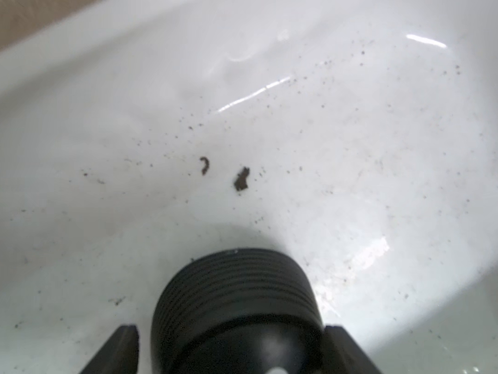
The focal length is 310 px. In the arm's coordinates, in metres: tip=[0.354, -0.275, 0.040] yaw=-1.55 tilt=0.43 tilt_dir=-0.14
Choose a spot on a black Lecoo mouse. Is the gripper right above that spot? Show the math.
Black Lecoo mouse: at (237, 290)
Where the gripper would land: (233, 341)
Error right in the image ≈ 0.001 m
Error up in the image ≈ 0.017 m
Image right, in the arm's axes = (cos(yaw), sin(yaw)) = (cos(-1.55), sin(-1.55)) = (0.021, -1.000)
Image up, in the arm's axes = (-sin(yaw), cos(yaw)) = (1.000, 0.021)
Move = error right · image right + error up · image up = 0.001 · (0.021, -1.000) + 0.017 · (1.000, 0.021) = (0.017, -0.001) m
New position = tip + move = (0.354, -0.275) + (0.017, -0.001) = (0.371, -0.276) m
Distance to move = √(0.017² + (-0.001)²) = 0.017 m
Lined up (within 0.02 m)? 0.017 < 0.02, so yes
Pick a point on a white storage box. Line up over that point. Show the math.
White storage box: at (331, 126)
Where the gripper would land: (233, 341)
Error right in the image ≈ 0.036 m
Error up in the image ≈ 0.062 m
Image right, in the arm's axes = (cos(yaw), sin(yaw)) = (cos(-1.55), sin(-1.55)) = (0.021, -1.000)
Image up, in the arm's axes = (-sin(yaw), cos(yaw)) = (1.000, 0.021)
Move = error right · image right + error up · image up = 0.036 · (0.021, -1.000) + 0.062 · (1.000, 0.021) = (0.063, -0.035) m
New position = tip + move = (0.354, -0.275) + (0.063, -0.035) = (0.417, -0.310) m
Distance to move = √(0.063² + (-0.035)²) = 0.072 m
Lined up before the move (within 0.02 m)? 0.072 ≥ 0.02, so no
